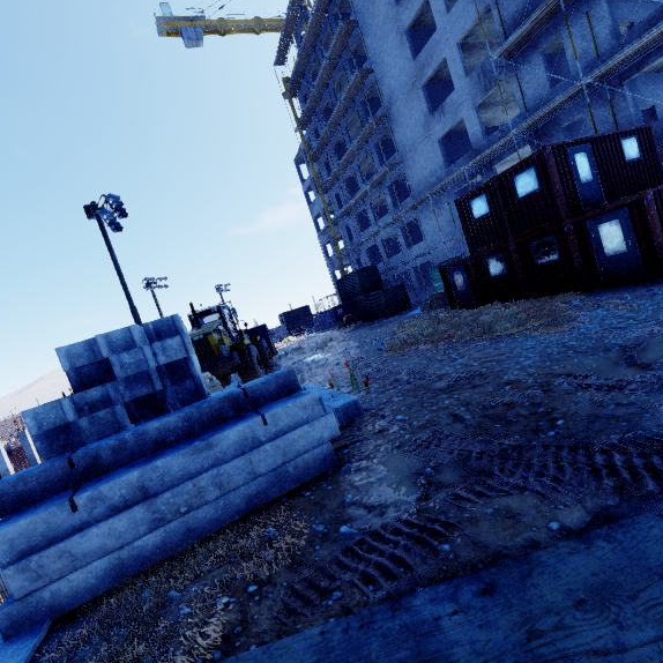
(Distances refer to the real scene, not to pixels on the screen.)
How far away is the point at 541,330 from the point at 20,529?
10.5m

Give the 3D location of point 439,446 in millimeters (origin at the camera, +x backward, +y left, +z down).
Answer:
(-5059, -1506, 1603)

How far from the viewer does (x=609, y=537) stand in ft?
8.52

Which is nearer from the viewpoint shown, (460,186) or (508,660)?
(508,660)

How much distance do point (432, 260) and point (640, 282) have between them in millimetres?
21859

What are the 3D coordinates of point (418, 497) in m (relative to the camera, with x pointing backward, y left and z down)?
(-4.06, -0.98, 1.85)

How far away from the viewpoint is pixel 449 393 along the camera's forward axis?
7.01 m

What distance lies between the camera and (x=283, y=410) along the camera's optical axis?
535cm

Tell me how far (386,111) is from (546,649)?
36.3m

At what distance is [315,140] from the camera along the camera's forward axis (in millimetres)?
45300

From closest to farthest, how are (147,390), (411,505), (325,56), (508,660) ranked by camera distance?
1. (508,660)
2. (411,505)
3. (147,390)
4. (325,56)

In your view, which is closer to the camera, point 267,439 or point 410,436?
point 267,439

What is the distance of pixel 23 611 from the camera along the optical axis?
3.96 meters

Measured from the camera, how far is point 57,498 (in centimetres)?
449

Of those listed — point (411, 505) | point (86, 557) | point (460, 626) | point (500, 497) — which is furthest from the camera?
point (86, 557)

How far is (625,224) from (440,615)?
510 inches

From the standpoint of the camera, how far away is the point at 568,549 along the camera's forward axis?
262 cm

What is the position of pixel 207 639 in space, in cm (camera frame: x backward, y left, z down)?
(-287, 97, 241)

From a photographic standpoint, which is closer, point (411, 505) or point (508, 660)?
point (508, 660)

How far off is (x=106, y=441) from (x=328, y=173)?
149 feet

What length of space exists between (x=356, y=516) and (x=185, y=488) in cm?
221

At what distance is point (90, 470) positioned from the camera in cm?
485

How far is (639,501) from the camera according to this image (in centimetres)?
290
